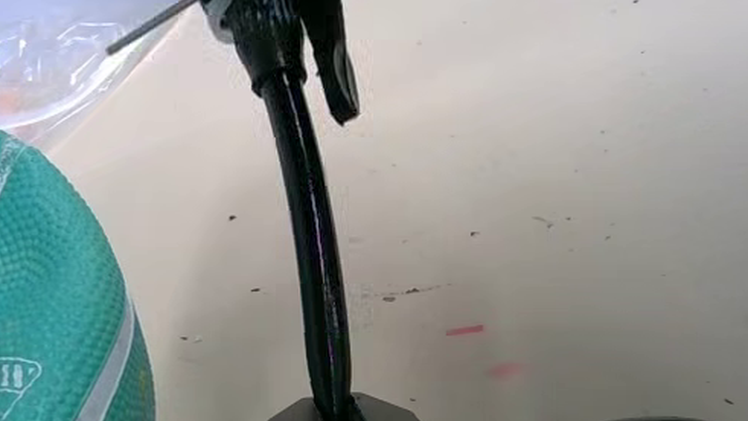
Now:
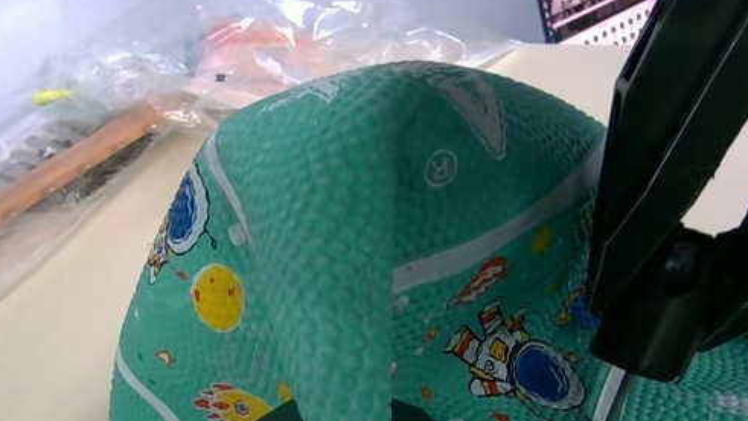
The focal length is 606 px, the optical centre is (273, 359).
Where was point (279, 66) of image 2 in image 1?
out of view
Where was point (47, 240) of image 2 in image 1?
out of view
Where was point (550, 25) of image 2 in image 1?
out of view
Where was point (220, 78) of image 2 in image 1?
out of view
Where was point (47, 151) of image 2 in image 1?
out of view
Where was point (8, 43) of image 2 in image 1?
out of view
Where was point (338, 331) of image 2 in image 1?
moved
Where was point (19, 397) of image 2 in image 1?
out of view
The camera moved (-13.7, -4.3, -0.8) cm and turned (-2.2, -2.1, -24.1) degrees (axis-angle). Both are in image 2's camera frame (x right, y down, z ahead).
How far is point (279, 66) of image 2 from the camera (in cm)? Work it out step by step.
In image 1: out of view, so can't triangulate
Estimated depth: about 49.4 cm
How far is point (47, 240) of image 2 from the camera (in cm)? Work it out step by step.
In image 1: out of view, so can't triangulate
Estimated depth: about 40.3 cm
